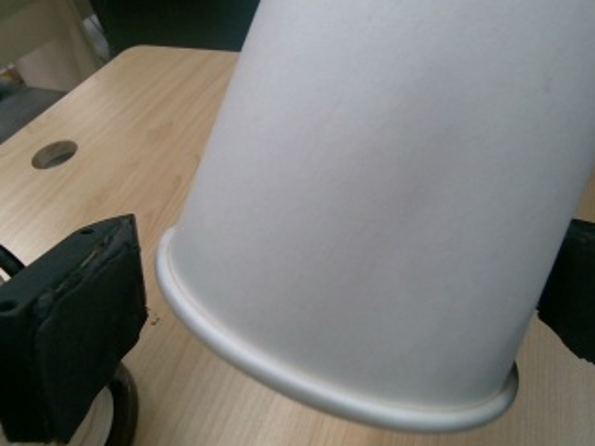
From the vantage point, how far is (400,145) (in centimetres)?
5.4

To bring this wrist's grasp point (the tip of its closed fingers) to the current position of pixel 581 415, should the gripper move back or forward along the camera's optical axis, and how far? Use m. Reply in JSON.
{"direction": "forward", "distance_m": 0.101}

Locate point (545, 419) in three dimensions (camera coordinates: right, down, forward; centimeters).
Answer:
(13.4, 10.6, 21.6)

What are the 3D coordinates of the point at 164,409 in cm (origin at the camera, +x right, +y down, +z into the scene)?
(-7.9, 11.2, 24.0)

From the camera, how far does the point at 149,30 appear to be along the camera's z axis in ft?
4.44

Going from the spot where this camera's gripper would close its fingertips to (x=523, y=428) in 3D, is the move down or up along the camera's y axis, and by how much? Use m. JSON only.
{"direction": "down", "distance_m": 0.102}

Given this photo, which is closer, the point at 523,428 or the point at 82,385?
the point at 82,385

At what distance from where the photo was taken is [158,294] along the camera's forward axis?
0.30m

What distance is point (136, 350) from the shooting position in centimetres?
26.7

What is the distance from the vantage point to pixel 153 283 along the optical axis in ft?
0.99

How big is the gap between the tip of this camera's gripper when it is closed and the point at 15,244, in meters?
0.35

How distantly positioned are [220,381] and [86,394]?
0.19 metres

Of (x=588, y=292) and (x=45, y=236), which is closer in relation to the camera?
(x=588, y=292)

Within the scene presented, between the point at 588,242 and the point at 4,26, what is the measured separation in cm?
188.1

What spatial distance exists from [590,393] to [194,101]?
0.45 metres

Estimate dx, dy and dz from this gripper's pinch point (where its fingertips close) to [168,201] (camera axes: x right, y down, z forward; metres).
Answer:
(-0.126, -0.027, 0.251)

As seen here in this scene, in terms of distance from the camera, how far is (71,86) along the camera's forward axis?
75.29 inches

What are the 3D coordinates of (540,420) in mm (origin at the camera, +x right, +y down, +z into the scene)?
(130, 106, 215)

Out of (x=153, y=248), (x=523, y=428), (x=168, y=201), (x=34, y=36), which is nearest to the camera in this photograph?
(x=523, y=428)

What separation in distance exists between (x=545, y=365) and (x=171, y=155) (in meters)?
0.36

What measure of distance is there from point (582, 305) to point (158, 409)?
0.23 metres

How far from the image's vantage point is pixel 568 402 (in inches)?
8.66

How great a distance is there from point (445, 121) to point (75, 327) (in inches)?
2.60

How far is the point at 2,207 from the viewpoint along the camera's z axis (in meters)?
0.38

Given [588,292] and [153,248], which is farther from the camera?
[153,248]

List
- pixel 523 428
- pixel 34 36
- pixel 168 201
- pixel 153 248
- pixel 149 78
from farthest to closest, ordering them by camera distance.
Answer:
pixel 34 36 → pixel 149 78 → pixel 168 201 → pixel 153 248 → pixel 523 428

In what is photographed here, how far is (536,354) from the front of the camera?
0.24 metres
